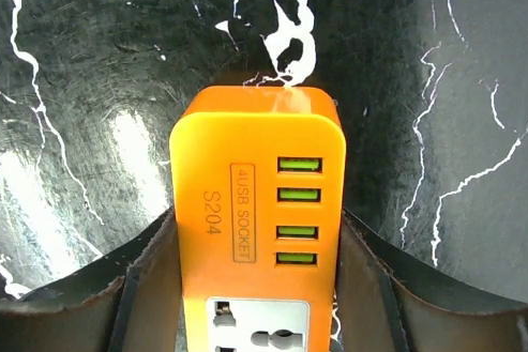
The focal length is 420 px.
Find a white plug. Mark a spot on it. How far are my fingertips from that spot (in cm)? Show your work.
Where the fingertips would meet: at (258, 216), depth ≈ 14.9 cm
White plug: at (257, 336), depth ≈ 14.2 cm
Ahead = object depth - fingertip depth = 14.2 - 14.9 = -0.7 cm
Right of the fingertips ≈ 0.0 cm
Down from the fingertips ≈ 4.0 cm
Total distance = sqrt(ahead^2 + right^2 + down^2) = sqrt((-0.7)^2 + 0.0^2 + 4.0^2) = 4.1 cm
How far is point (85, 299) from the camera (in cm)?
7.0
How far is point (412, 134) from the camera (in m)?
0.143
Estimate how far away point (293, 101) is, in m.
0.119
